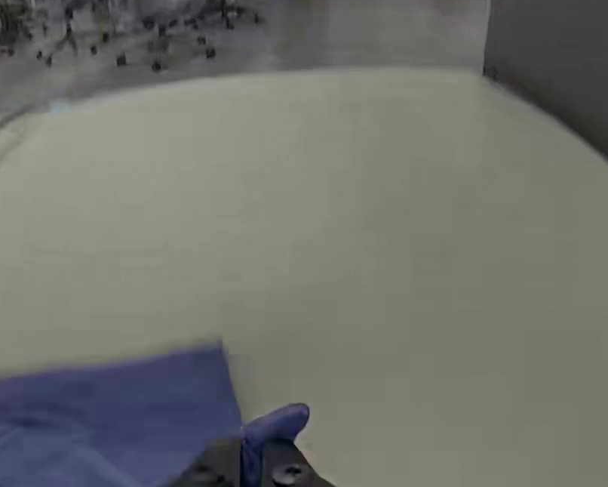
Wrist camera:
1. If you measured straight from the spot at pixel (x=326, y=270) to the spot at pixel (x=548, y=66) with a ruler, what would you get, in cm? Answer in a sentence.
The 3D distance between the spot at pixel (x=326, y=270) and the spot at pixel (x=548, y=66) comes to 73.0 centimetres.
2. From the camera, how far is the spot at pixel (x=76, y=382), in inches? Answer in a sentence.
The z-distance from the camera to the spot at pixel (x=76, y=382) is 12.0 inches.
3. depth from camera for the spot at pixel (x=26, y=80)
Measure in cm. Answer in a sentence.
Seen from the camera, the spot at pixel (x=26, y=80) lies at a depth of 249.1 centimetres.
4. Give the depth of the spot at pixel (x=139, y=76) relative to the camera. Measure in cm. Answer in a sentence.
The spot at pixel (x=139, y=76) appears at a camera distance of 232.2 centimetres.
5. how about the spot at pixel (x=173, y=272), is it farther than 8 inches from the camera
Yes.
